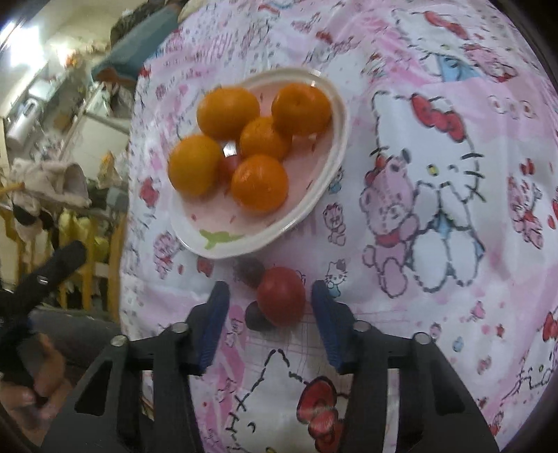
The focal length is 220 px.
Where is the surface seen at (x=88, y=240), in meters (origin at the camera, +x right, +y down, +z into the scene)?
(-1.411, 0.094, 1.132)

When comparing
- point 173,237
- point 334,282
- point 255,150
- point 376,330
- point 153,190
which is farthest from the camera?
point 153,190

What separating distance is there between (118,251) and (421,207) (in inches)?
61.10

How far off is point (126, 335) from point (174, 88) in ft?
1.36

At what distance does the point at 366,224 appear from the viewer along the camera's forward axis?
0.12 meters

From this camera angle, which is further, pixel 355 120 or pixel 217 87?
pixel 217 87

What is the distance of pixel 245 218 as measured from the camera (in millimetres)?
178

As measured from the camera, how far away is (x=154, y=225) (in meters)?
0.23

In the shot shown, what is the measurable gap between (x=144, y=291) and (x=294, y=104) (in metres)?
0.25

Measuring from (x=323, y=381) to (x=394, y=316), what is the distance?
0.06 m

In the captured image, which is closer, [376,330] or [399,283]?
[376,330]

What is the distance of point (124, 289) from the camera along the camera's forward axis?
0.23 m

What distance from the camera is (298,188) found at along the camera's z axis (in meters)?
0.16

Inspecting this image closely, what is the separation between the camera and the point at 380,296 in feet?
0.36

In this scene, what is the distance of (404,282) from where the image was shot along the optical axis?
0.342ft

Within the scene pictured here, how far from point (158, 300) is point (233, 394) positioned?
13.1cm

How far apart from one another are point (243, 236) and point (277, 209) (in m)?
0.03

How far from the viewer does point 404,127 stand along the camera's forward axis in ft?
0.38

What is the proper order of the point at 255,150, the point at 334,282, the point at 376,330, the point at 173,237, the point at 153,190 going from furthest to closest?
the point at 153,190, the point at 173,237, the point at 255,150, the point at 334,282, the point at 376,330

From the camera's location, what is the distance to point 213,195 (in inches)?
8.21

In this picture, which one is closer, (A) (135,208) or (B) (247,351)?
(B) (247,351)

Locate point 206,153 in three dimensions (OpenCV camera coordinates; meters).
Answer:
(-0.062, -0.064, 0.173)

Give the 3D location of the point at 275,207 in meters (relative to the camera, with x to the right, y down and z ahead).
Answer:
(-0.002, -0.013, 0.153)
